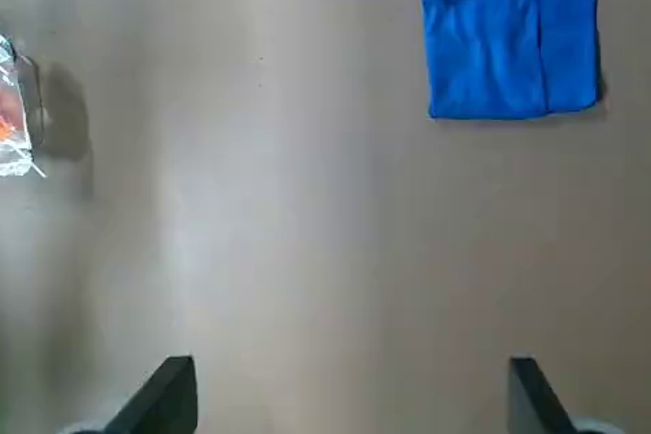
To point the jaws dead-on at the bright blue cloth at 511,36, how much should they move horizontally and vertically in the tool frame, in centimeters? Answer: right: 13.5 centimeters / up: 15.3 centimeters
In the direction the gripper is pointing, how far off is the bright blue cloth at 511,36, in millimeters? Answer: 395 millimeters
